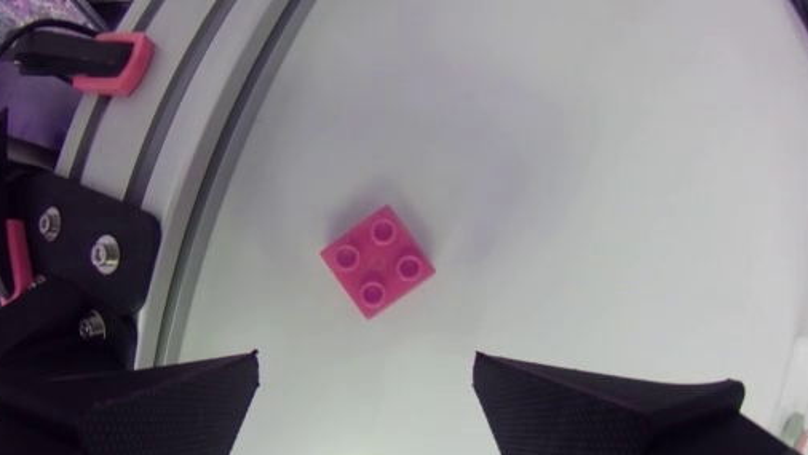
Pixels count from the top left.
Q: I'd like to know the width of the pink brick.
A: ~1.2 inches
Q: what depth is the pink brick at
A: ~5.3 inches
